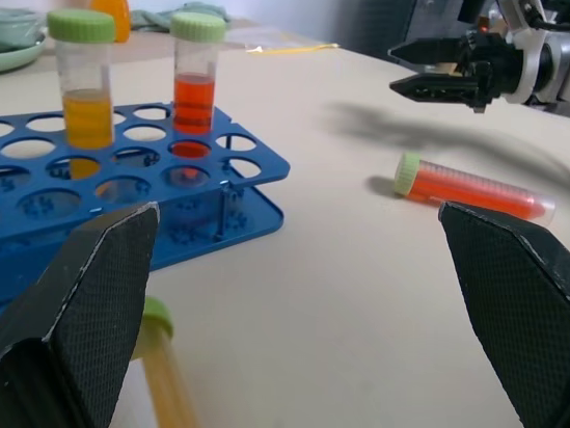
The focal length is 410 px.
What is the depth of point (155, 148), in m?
0.254
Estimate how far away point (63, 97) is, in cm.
23.1
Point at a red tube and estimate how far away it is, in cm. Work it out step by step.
Pixel: (469, 190)
Endpoints: (395, 171), (542, 218)
Size in the image = √((542 - 395)² + (218 - 171)²) = 154 px
Actual size ≈ 11.2 cm
Depth = focal length · actual size / size in the image = 410 · 11.2 / 154 = 29.8 cm
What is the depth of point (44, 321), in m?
0.057
